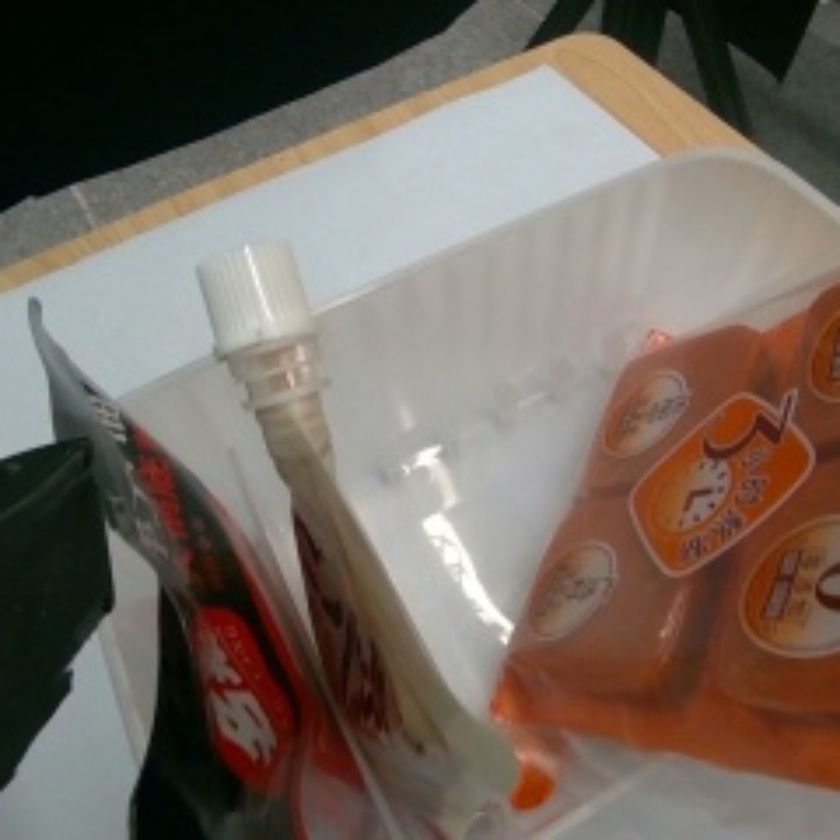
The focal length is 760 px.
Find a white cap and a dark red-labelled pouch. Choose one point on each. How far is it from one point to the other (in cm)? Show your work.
White cap: at (253, 295), depth ≈ 12.7 cm
Dark red-labelled pouch: at (201, 670), depth ≈ 12.6 cm
Gap across the image ≈ 6.3 cm
Depth gap = 12.7 - 12.6 = 0.1 cm
Straight-line distance = √(gap across the image² + depth gap²) = √(6.3² + 0.1²) = 6.3 cm
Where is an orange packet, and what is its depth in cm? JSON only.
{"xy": [796, 509], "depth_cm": 17.5}
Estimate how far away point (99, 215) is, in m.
1.263
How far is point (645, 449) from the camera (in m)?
0.242
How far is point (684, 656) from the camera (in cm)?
18.2
